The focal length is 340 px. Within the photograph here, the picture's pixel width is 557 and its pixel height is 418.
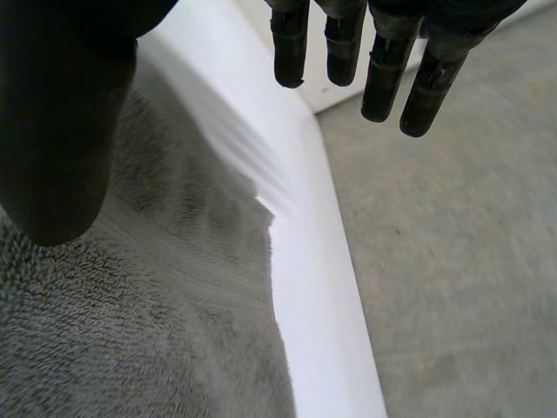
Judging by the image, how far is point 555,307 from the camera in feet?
1.60

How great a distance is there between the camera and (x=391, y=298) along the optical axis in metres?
0.60

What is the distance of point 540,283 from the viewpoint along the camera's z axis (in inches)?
19.97

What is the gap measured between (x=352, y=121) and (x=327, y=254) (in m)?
0.38

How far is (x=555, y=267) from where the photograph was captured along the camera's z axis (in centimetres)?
50.5

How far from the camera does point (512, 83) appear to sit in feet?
2.12

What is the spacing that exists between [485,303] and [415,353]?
13.5 cm

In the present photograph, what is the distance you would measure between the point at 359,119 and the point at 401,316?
44.3 cm

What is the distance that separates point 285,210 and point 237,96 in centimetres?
16.3

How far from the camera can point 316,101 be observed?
0.81 meters

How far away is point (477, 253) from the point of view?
56.4cm

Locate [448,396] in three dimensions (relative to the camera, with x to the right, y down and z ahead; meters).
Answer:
(0.260, 0.286, 0.509)

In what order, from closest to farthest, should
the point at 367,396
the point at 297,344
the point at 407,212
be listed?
the point at 297,344 → the point at 367,396 → the point at 407,212

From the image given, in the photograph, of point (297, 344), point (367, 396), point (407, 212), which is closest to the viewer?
point (297, 344)

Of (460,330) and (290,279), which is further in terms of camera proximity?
(460,330)

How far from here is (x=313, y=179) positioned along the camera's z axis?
2.083ft

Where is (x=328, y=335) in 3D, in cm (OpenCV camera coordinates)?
(6.9, 16.7, 44.2)

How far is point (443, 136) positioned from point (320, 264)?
0.39 meters

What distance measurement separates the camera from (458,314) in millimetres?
544

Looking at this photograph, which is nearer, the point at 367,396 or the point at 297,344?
the point at 297,344

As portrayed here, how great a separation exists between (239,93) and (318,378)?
1.196 ft

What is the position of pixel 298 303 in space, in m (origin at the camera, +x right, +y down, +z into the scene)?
(0.026, 0.113, 0.398)
